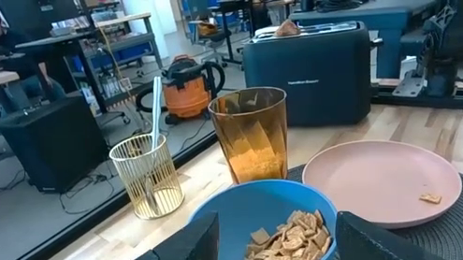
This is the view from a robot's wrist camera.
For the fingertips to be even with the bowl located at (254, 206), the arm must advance 0.227 m.
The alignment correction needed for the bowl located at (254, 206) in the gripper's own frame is 0.006 m left and 0.106 m down.
